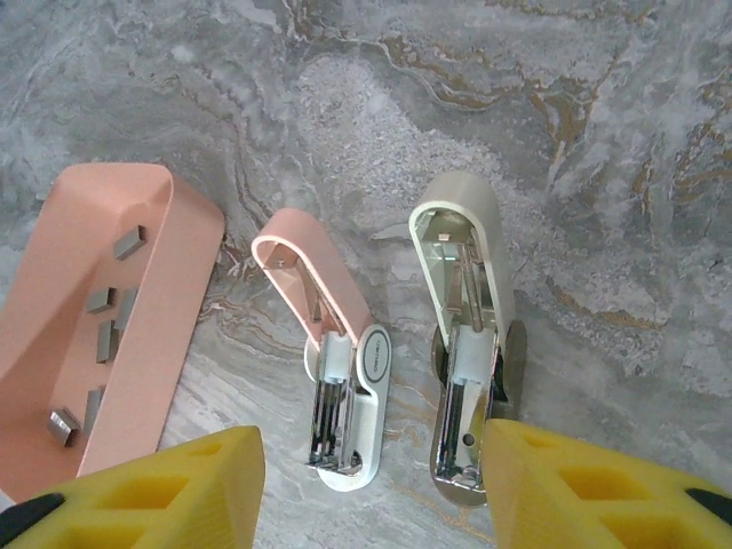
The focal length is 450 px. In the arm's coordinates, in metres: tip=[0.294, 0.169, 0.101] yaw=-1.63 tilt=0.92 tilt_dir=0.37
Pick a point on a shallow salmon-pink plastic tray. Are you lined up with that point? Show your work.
Shallow salmon-pink plastic tray: pixel (97, 200)
Spot straight below the gripper: (470, 443)
Error right in the picture ≈ -0.242 m
Error up in the picture ≈ 0.161 m
Picture right, in the arm's axes = (cos(yaw), sin(yaw)) = (cos(-1.63), sin(-1.63)) = (-0.059, -0.998)
Picture up, in the arm's axes = (-sin(yaw), cos(yaw)) = (0.998, -0.059)
Move = error right × picture right + error up × picture up = -0.242 × (-0.059, -0.998) + 0.161 × (0.998, -0.059) = (0.175, 0.232) m
Goal = tip + move = (0.294, 0.169) + (0.175, 0.232) = (0.469, 0.401) m
Distance to move = √(0.175² + 0.232²) = 0.291 m
Lined up (within 0.02 m)? 0.291 ≥ 0.02, so no
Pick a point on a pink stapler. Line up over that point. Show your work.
Pink stapler: pixel (347, 348)
Spot straight below the gripper: (470, 443)
Error right in the picture ≈ -0.044 m
Error up in the picture ≈ 0.036 m
Picture right, in the arm's axes = (cos(yaw), sin(yaw)) = (cos(-1.63), sin(-1.63)) = (-0.059, -0.998)
Picture up, in the arm's axes = (-sin(yaw), cos(yaw)) = (0.998, -0.059)
Move = error right × picture right + error up × picture up = -0.044 × (-0.059, -0.998) + 0.036 × (0.998, -0.059) = (0.039, 0.042) m
Goal = tip + move = (0.294, 0.169) + (0.039, 0.042) = (0.333, 0.211) m
Distance to move = √(0.039² + 0.042²) = 0.057 m
Lined up to begin with (within 0.02 m)? 0.057 ≥ 0.02, so no
